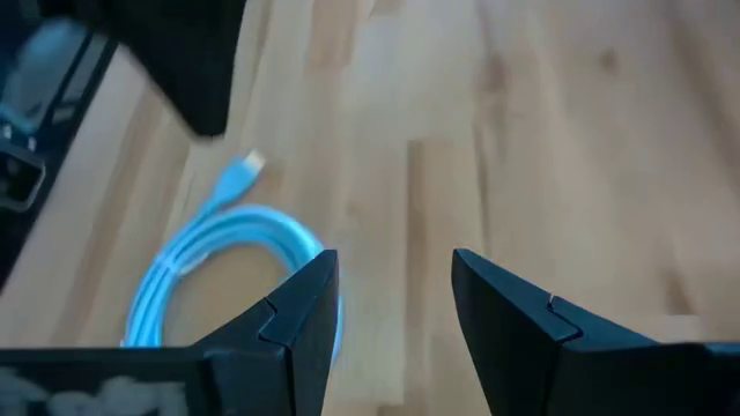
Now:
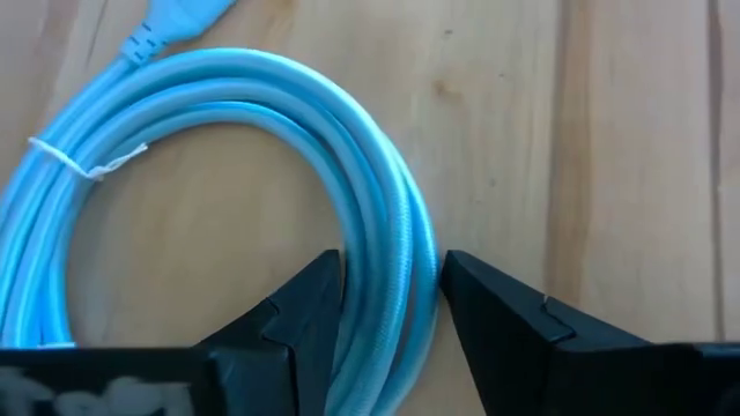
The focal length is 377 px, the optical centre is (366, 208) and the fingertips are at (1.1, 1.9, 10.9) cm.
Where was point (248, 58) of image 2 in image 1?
[257, 209]
